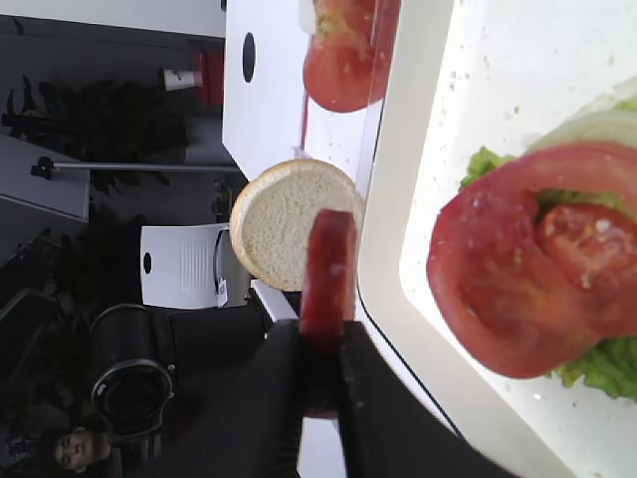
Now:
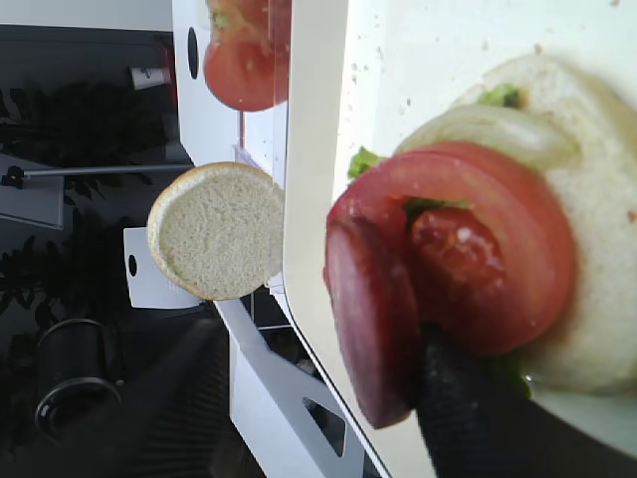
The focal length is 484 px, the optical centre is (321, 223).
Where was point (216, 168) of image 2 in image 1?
[301, 164]
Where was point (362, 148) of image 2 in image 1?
[483, 148]
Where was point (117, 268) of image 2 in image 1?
[130, 265]
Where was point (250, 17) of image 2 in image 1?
[352, 24]
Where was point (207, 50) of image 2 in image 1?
[310, 52]
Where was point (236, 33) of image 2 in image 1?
[338, 38]
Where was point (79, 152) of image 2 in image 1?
[101, 149]
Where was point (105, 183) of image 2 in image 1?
[122, 181]
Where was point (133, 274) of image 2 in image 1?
[148, 272]
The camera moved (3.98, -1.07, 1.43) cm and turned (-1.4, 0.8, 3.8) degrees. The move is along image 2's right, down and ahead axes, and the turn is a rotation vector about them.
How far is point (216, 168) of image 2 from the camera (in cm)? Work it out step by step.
In image 1: (301, 164)
Lens distortion: small
Without the rotation = (301, 164) rotated by (1.4, -0.8, -3.8) degrees = (290, 154)
Shift in x = 290 - 216 = 74 px
Pixels from centre = 290 - 321 = -31 px
Depth = (focal length × move right - pixels from centre × move ahead) / shift = (484 × 3.98 - (-31) × 1.43) / 74 = (1926.32 - (-44.33)) / 74 = 1970.65 / 74 = 26.6 cm
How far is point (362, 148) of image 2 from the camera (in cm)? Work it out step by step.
In image 1: (483, 148)
Lens distortion: small
Without the rotation = (483, 148) rotated by (1.4, -0.8, -3.8) degrees = (471, 126)
Shift in x = 471 - 362 = 109 px
Pixels from centre = 471 - 321 = 150 px
Depth = (focal length × move right - pixels from centre × move ahead) / shift = (484 × 3.98 - 150 × 1.43) / 109 = (1926.32 - 214.5) / 109 = 1711.82 / 109 = 15.7 cm
